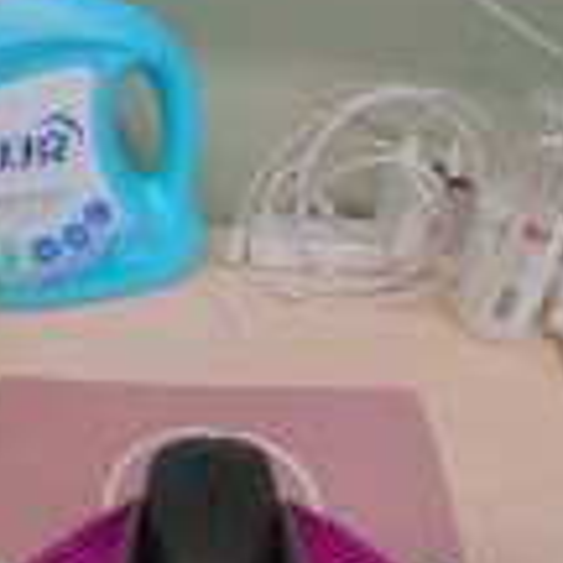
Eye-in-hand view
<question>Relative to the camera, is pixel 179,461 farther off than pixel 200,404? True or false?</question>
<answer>False</answer>
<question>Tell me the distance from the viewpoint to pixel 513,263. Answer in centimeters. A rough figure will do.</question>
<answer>27</answer>
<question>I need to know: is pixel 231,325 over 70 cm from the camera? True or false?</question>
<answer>False</answer>
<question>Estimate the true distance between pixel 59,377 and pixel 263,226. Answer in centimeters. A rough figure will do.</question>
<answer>19</answer>
